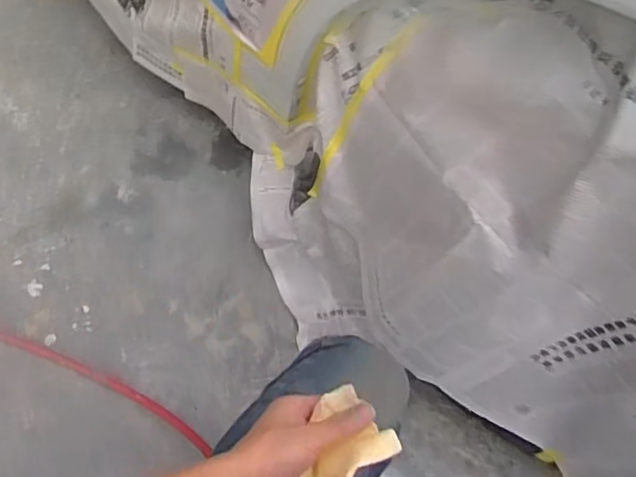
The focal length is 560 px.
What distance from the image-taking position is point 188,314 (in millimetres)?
1034

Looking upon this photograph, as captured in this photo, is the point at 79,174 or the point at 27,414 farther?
the point at 79,174

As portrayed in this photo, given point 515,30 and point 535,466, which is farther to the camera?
point 535,466

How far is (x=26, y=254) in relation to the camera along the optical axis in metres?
1.018

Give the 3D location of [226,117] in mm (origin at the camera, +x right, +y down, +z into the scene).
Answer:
(-185, -244, 1077)

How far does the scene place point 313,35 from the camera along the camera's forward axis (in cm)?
73.5

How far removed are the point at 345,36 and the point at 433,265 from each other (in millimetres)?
311

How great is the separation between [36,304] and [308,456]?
71.2cm

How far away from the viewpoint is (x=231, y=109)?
3.412 feet

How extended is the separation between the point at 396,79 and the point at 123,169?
693 millimetres

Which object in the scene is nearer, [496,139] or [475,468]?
[496,139]

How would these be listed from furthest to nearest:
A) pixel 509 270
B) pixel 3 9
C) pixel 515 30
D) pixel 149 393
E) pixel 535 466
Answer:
1. pixel 3 9
2. pixel 535 466
3. pixel 149 393
4. pixel 509 270
5. pixel 515 30

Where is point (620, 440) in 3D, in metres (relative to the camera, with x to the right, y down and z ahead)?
(0.344, 0.228, 0.787)

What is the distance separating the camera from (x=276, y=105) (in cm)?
92.9

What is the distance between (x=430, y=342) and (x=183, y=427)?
1.367 ft

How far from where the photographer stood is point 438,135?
0.664 metres

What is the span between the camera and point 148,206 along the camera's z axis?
1120mm

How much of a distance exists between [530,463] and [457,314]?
1.372 feet

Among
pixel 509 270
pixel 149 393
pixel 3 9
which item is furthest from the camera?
pixel 3 9

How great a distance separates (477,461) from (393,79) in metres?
0.653

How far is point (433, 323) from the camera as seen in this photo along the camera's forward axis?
2.556 ft

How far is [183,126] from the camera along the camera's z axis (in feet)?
4.081

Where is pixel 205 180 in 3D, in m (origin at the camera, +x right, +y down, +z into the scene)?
(-0.245, -0.128, 1.178)
